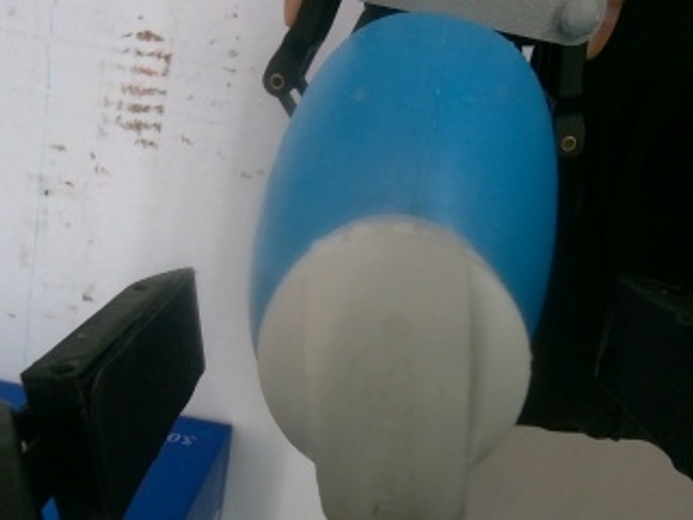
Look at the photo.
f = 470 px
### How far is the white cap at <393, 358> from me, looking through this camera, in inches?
2.6 inches.

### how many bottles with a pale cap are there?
just one

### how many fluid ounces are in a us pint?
there are 16 fluid ounces in a us pint.

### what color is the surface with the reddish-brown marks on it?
white or off-white

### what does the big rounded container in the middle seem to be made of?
it looks like it's made of smooth plastic.

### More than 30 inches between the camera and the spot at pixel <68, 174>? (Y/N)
N.

